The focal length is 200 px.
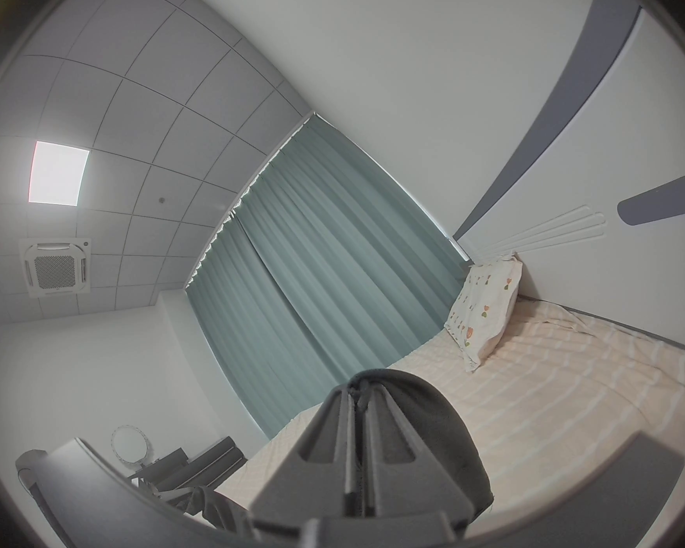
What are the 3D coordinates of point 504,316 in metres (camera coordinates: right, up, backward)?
(0.546, -0.139, -0.554)

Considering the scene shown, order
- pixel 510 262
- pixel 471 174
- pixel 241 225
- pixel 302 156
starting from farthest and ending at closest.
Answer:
pixel 241 225
pixel 302 156
pixel 510 262
pixel 471 174

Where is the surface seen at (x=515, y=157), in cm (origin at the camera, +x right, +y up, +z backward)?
(34.1, 23.6, -28.8)

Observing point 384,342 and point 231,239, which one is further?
point 231,239

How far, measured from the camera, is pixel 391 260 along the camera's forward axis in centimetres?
172.2

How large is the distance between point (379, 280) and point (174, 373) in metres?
3.122

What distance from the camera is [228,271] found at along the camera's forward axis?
2.503 metres

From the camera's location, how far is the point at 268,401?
2302mm

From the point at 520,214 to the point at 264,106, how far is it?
230.7 cm

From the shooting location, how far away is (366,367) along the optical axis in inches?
70.52

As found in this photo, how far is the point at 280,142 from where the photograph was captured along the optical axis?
6.931 feet

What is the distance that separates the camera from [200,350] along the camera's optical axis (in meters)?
2.568

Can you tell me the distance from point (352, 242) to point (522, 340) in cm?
152.6

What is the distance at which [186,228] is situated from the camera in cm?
218.9

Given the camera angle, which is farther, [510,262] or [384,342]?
[384,342]

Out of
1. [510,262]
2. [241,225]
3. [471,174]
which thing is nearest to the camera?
[471,174]

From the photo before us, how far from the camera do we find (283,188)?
7.042 feet

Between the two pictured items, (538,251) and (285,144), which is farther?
(285,144)

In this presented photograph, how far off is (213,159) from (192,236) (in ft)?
3.720

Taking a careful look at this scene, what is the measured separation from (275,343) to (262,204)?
5.345 ft

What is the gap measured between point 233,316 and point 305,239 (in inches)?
58.32

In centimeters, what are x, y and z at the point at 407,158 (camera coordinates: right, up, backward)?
(32.8, 59.3, -92.2)

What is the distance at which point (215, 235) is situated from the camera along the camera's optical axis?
8.602 feet
